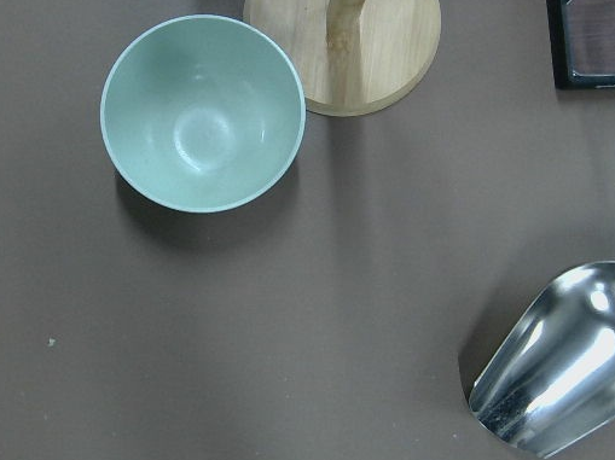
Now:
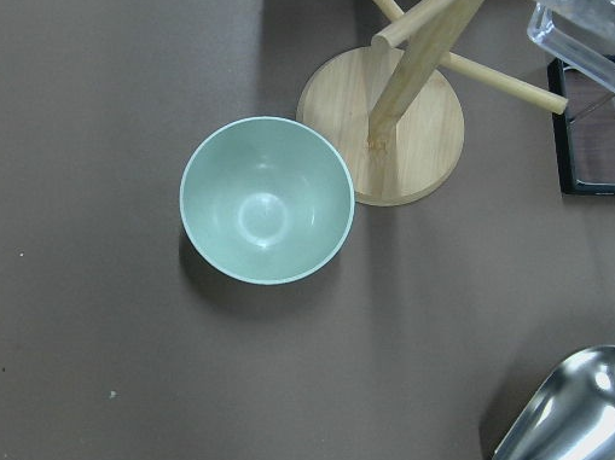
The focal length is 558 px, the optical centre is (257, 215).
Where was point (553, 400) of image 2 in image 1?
[543, 323]
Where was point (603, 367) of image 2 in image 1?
[600, 285]
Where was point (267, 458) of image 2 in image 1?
[224, 401]
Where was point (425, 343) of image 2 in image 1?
[398, 268]
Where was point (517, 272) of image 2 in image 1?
[503, 183]
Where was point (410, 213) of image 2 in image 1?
[378, 122]
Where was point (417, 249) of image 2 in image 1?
[387, 163]
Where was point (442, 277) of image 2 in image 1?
[416, 193]
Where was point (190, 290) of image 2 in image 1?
[130, 224]
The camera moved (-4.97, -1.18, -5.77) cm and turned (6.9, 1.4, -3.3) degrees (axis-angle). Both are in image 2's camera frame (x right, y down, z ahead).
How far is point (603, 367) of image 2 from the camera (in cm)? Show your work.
Same point in image 1: (600, 285)
Lens distortion: small
Without the rotation = (600, 285) rotated by (-6.9, -1.4, 3.3) degrees = (583, 373)
Disparity in x = 583 - 603 = -20 px
Pixels from centre = 583 - 257 = 326 px
Depth = (focal length * move right - pixels from centre * move ahead) / disparity = (558 * (-4.97) - 326 * (-5.77)) / (-20) = (-2773.26 - (-1881.02)) / (-20) = -892.24 / (-20) = 44.6 cm
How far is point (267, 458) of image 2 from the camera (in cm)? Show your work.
Same point in image 1: (224, 401)
Lens distortion: small
Without the rotation = (224, 401) rotated by (-6.9, -1.4, 3.3) degrees = (195, 477)
Disparity in x = 195 - 267 = -72 px
Pixels from centre = 195 - 257 = -62 px
Depth = (focal length * move right - pixels from centre * move ahead) / disparity = (558 * (-4.97) - (-62) * (-5.77)) / (-72) = (-2773.26 - 357.74) / (-72) = -3131 / (-72) = 43.5 cm
